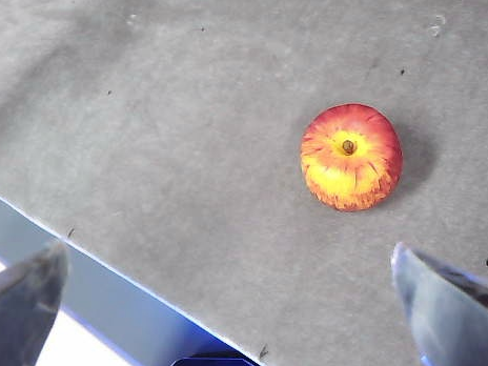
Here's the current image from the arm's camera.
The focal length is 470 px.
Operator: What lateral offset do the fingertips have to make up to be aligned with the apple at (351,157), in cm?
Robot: 7.7 right
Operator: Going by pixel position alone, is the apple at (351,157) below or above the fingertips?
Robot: above
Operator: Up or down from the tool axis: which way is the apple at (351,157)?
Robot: down
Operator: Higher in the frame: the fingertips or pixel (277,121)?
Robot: pixel (277,121)
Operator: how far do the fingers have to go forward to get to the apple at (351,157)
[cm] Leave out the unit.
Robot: 17.4
